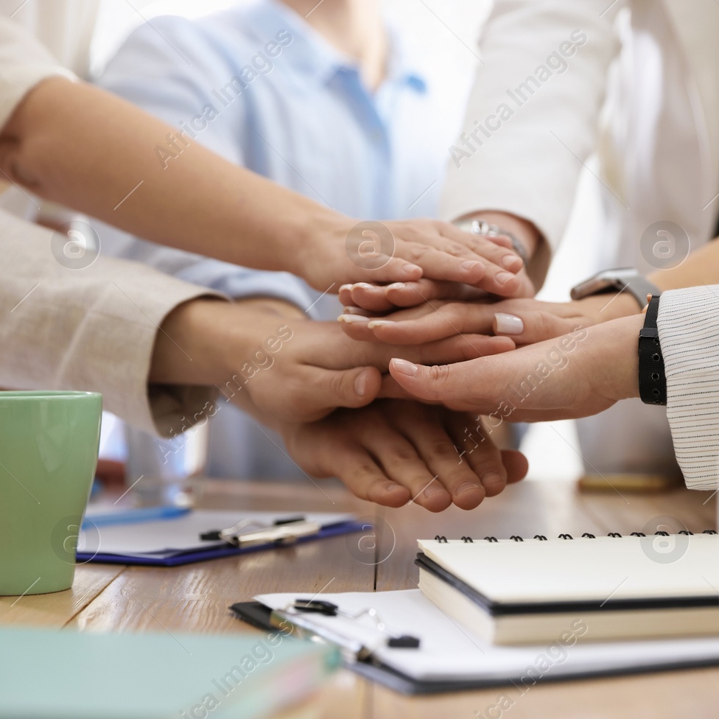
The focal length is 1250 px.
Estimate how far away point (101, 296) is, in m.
1.11
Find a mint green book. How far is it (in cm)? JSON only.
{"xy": [123, 689], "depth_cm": 49.4}
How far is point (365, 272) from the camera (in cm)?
115.8
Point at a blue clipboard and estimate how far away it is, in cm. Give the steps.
Pixel: (180, 538)
Opposite edges: (81, 541), (370, 530)
Apparent size = sqrt((370 - 81)**2 + (541 - 530)**2) = 289 px
Real size ~ 22.3 cm
Depth = focal length * real size / apparent size = 1250 * 22.3 / 289 = 96.5 cm
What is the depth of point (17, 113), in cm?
117.9
